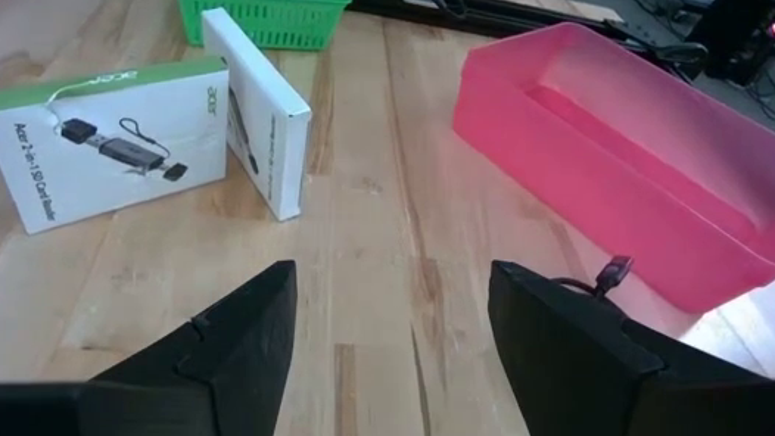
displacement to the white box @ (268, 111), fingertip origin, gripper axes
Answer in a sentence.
Using the gripper's own axes, the move from the fingertips to the white box @ (268, 111) is 0.059 meters to the left, 0.010 meters up and 0.164 meters forward.
